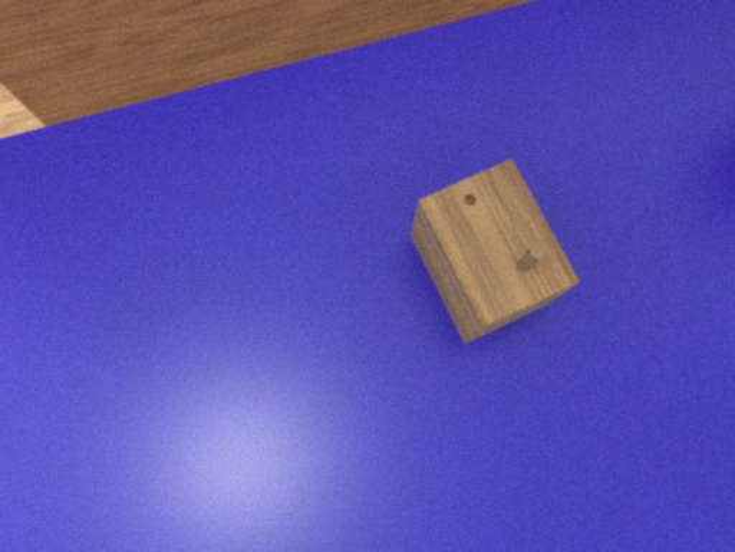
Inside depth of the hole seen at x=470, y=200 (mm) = 5 millimeters
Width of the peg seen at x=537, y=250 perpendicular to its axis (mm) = 8 millimeters
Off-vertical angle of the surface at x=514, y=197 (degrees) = 90 degrees
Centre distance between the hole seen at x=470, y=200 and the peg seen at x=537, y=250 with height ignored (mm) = 47 millimeters
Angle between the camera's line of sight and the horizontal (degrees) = 77 degrees
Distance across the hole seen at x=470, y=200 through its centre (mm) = 7 millimeters
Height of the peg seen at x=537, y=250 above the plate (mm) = 31 millimeters
